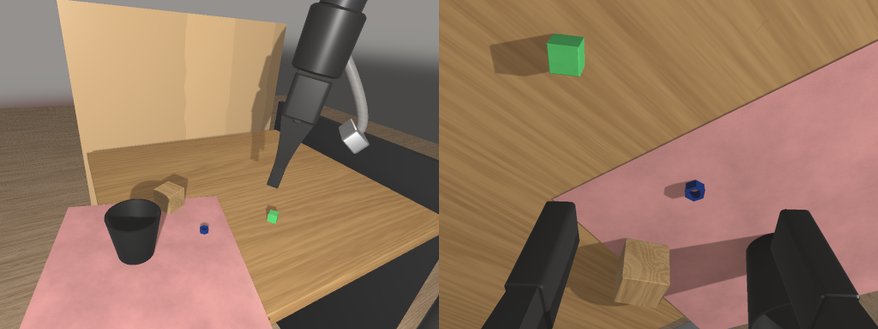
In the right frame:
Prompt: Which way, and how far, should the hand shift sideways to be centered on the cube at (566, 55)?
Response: 6 centimetres left

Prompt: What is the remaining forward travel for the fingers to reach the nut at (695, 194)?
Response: 15 centimetres

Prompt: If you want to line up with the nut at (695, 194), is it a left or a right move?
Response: Right

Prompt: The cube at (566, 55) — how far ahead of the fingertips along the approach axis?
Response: 12 centimetres

